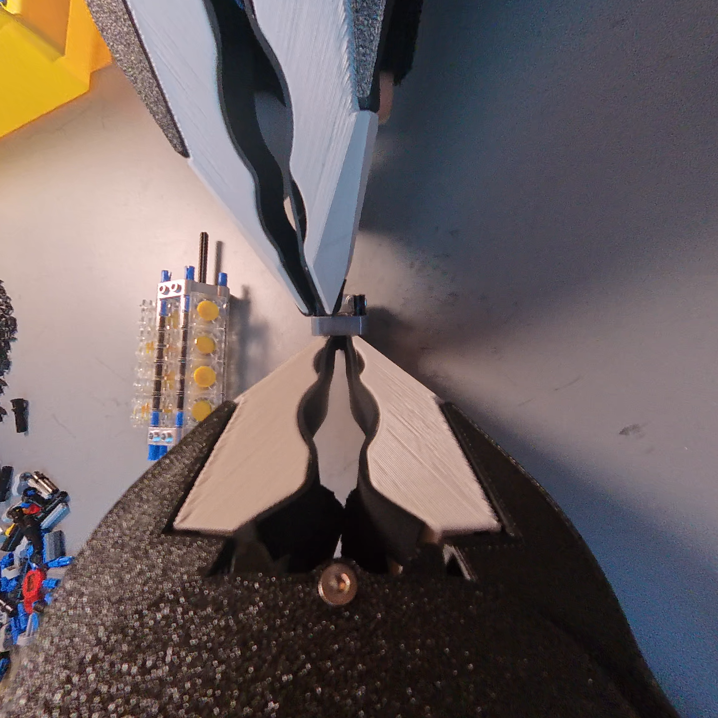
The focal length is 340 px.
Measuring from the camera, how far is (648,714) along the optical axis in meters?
0.043

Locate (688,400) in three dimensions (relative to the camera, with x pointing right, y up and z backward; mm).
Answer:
(107, -14, -115)

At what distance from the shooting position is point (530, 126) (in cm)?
14.5

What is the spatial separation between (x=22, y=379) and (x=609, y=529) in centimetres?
35.8

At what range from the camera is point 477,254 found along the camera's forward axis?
0.144 m

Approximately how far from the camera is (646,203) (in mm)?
128

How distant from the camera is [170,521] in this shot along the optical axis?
2.44 inches

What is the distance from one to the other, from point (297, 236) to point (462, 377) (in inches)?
3.34

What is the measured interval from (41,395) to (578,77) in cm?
35.1

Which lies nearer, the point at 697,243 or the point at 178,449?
the point at 178,449

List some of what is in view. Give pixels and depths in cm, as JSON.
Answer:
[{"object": "small grey block", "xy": [338, 325], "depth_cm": 13.5}, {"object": "desk", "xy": [551, 275], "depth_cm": 13.4}]

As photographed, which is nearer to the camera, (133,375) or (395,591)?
(395,591)

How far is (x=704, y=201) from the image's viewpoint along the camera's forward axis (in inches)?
4.80

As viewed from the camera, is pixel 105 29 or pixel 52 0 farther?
pixel 52 0

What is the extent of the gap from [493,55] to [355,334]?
138 mm

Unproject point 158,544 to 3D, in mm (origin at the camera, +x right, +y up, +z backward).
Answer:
(-37, -34, -58)

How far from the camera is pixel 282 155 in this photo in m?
0.138

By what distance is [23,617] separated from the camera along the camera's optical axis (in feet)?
0.640
